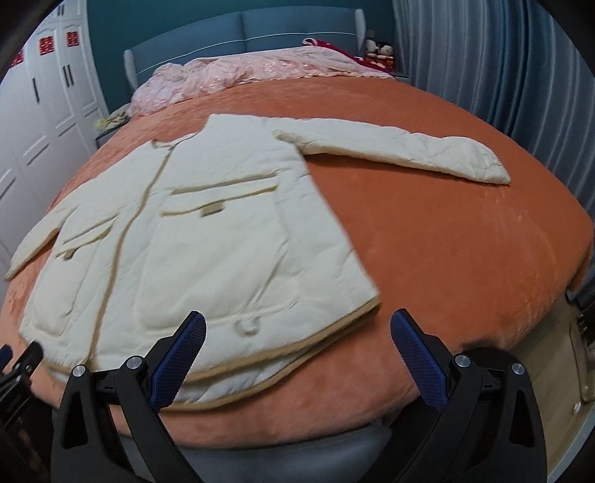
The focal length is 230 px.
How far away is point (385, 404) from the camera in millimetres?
149

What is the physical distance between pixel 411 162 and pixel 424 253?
0.193m

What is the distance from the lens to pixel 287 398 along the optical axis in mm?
160

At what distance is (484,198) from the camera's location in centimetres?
29.8

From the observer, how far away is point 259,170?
321mm

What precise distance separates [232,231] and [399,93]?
40.80 inches

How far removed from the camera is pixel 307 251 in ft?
0.728

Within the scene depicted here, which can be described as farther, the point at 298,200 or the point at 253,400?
the point at 298,200

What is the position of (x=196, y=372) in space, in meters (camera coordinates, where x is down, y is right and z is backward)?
(0.100, -0.082, -0.154)

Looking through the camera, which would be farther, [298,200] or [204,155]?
[204,155]

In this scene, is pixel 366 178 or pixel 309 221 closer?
pixel 309 221

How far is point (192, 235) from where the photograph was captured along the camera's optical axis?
0.245m

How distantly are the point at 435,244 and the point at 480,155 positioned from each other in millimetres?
335

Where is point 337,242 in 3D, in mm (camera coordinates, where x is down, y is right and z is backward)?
(-7, 38, -227)

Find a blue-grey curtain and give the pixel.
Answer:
(501, 74)

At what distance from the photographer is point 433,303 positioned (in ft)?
0.654

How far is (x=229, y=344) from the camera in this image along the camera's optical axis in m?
0.168

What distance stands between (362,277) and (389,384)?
0.099 m
